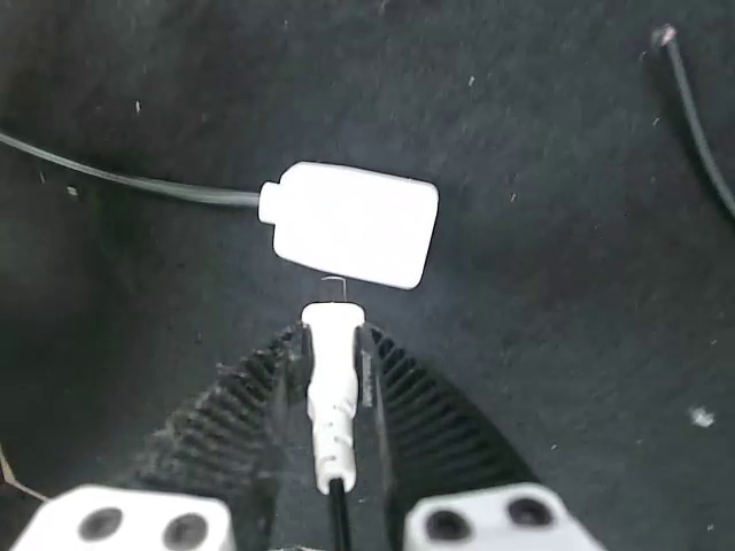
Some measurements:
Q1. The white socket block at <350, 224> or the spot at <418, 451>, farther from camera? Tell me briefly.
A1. Probably the white socket block at <350, 224>.

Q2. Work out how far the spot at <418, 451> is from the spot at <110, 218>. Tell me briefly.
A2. The distance is about 0.144 m.

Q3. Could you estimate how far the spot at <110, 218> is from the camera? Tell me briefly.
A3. Somewhere near 0.183 m.

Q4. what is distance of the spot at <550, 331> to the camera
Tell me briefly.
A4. It's roughly 0.193 m from the lens.

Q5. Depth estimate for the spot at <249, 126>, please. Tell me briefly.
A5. The camera is 0.169 m from the spot at <249, 126>.

